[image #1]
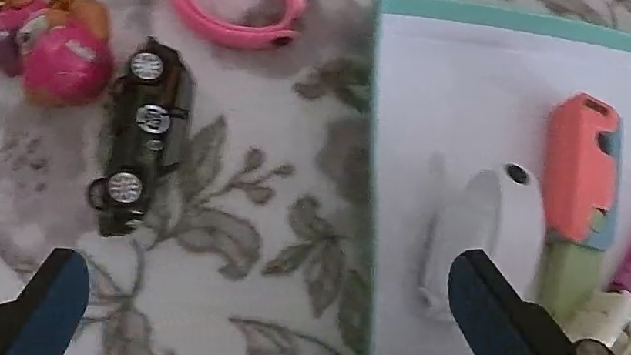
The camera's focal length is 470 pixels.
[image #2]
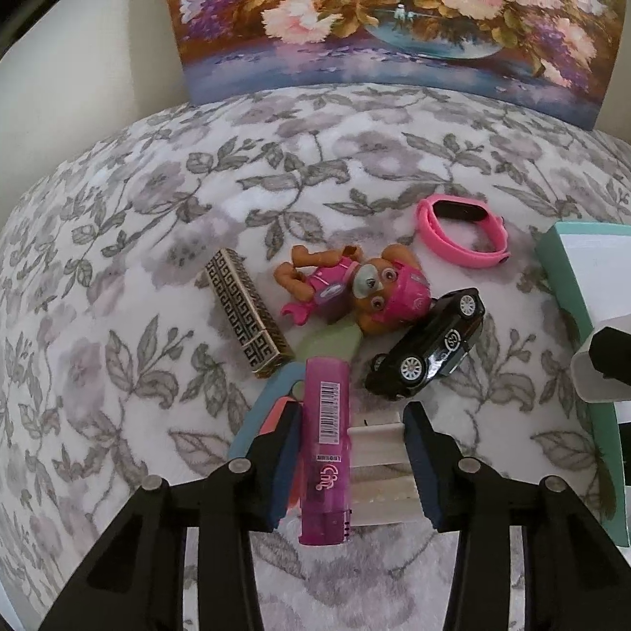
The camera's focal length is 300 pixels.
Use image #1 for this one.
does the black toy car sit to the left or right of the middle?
Left

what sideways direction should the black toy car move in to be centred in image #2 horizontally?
Left

